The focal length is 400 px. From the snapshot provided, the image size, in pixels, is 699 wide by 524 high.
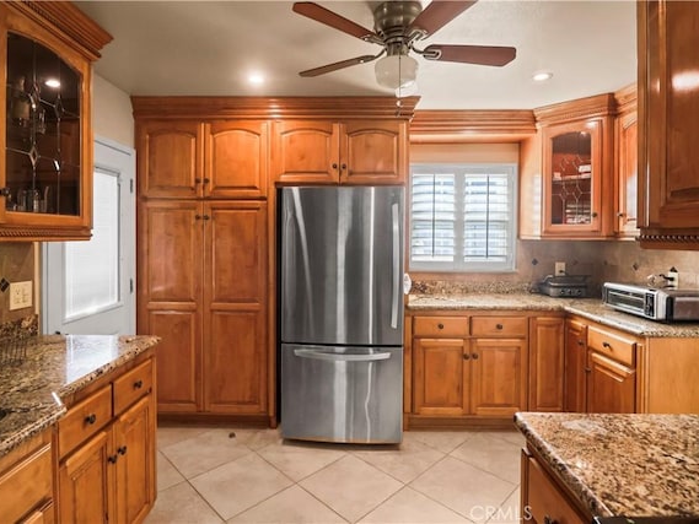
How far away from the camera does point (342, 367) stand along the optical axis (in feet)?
8.69

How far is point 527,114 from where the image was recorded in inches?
125

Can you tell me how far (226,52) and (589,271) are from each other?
3.22 meters

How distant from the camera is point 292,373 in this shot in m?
2.70

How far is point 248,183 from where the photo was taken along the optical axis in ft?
9.29

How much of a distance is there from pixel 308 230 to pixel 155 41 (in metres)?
1.33

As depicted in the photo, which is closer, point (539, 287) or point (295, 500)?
point (295, 500)

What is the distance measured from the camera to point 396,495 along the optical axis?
218 centimetres

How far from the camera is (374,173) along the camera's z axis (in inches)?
111

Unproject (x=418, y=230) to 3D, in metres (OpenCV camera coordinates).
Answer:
(0.59, -0.28, 3.52)

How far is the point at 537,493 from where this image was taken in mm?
1059

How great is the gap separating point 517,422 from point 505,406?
1.99m

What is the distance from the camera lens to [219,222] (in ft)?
9.30

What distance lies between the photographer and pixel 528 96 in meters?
2.85

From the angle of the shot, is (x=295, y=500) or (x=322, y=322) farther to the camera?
(x=322, y=322)

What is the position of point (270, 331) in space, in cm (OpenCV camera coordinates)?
(-56, 50, 285)

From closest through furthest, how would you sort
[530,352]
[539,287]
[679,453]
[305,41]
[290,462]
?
[679,453], [305,41], [290,462], [530,352], [539,287]

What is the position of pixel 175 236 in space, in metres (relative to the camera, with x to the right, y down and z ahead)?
(-1.25, -0.19, 2.84)

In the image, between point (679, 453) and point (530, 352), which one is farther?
point (530, 352)

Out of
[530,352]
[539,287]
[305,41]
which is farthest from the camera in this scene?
[539,287]

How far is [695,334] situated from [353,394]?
1926 millimetres

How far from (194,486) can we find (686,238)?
2.42 meters

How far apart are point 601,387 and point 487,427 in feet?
2.74
